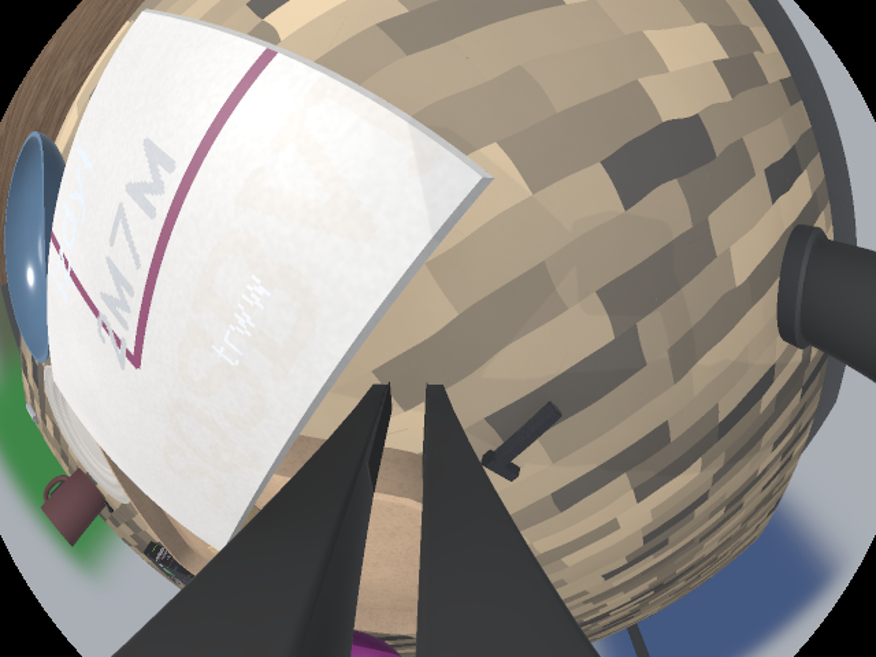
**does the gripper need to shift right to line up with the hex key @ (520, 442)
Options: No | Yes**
Yes

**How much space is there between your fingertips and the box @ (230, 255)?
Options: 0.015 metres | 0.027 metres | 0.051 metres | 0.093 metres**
0.093 metres

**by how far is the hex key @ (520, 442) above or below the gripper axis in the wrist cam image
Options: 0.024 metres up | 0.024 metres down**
0.024 metres down

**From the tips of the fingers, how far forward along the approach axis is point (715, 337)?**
0.008 metres.

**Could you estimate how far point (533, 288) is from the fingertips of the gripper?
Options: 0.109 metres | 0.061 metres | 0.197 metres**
0.061 metres

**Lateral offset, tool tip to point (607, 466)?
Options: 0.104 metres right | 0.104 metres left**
0.104 metres right

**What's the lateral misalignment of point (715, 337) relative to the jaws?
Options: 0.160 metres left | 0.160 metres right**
0.160 metres right

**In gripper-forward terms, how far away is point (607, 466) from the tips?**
0.008 metres.

